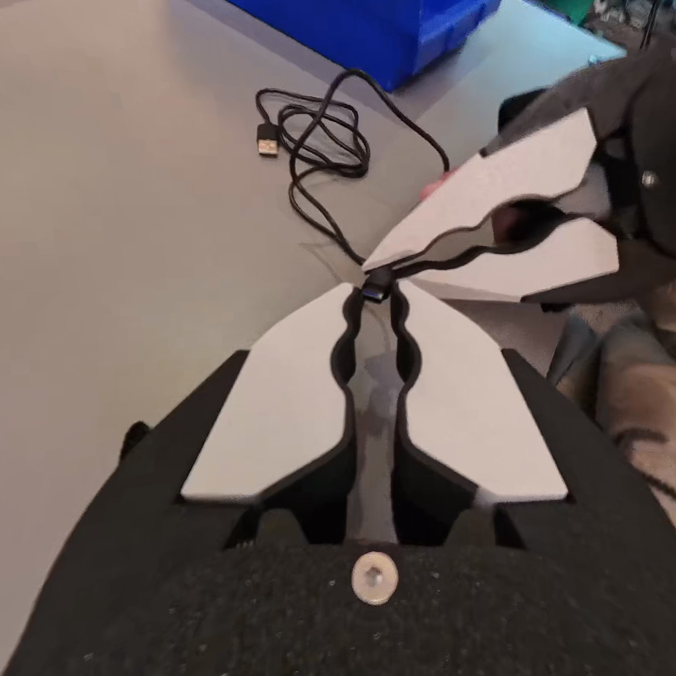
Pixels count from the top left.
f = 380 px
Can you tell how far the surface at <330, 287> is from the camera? About 0.220 m from the camera.
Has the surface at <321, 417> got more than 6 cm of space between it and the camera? yes
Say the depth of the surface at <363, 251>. Estimated at 0.235 m.
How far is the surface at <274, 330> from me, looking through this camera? About 0.104 m.
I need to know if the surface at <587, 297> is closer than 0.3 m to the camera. yes
